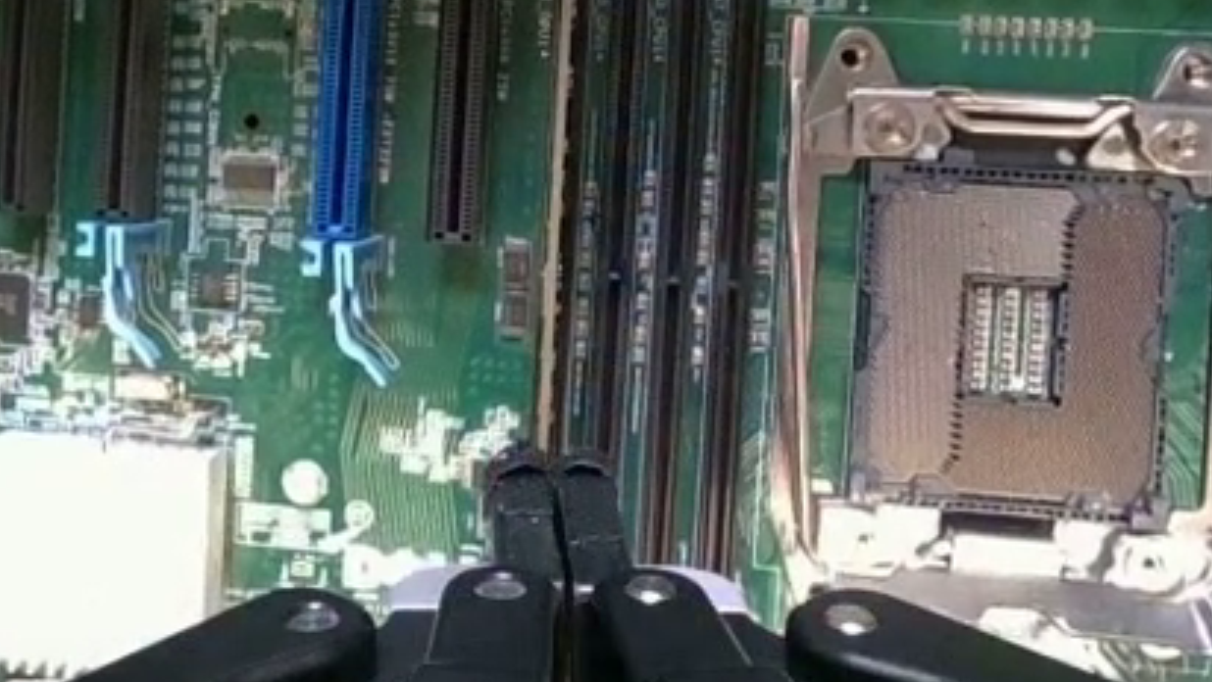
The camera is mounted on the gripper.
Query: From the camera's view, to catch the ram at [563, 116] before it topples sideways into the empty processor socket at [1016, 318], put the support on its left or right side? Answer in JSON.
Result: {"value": "right"}
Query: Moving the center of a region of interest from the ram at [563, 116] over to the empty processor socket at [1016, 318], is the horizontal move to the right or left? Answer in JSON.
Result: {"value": "right"}
